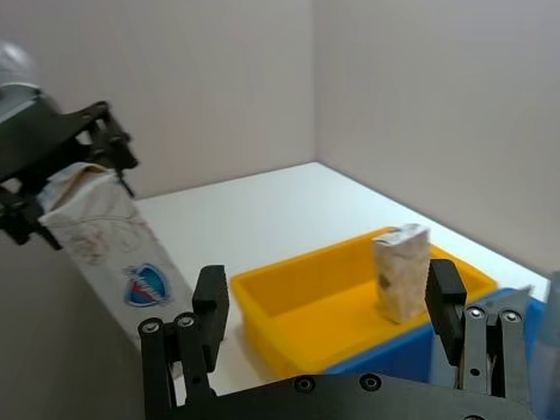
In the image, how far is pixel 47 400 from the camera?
3.386 feet

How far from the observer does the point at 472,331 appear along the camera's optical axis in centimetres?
14.4

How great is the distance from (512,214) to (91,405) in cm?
97.9

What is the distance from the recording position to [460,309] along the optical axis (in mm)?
157

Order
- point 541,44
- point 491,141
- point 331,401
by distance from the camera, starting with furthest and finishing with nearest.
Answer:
1. point 491,141
2. point 541,44
3. point 331,401

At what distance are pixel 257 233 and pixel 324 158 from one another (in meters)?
0.316

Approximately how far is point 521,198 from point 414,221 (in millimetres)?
195

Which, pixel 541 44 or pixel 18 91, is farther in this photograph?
pixel 541 44

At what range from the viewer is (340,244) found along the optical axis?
0.568 meters

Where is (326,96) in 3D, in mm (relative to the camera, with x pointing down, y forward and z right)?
(-229, 948, 95)

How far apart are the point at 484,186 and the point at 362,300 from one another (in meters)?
0.248

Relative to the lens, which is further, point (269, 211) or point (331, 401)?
point (269, 211)

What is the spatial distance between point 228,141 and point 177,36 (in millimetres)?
219

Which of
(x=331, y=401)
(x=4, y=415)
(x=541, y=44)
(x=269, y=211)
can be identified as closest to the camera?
(x=331, y=401)

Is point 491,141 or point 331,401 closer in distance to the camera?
point 331,401

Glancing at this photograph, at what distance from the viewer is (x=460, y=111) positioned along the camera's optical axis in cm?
64.5

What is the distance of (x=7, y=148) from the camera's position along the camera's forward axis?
30.1 cm

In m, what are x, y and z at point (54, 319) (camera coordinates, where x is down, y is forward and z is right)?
(0.222, 0.968, -0.456)

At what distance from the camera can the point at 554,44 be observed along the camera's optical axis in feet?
1.640

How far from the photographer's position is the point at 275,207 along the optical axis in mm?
862

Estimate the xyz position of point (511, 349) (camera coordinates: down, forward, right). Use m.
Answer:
(0.042, 0.137, 0.071)

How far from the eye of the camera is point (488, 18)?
0.565 meters

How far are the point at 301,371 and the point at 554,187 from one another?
0.388 meters
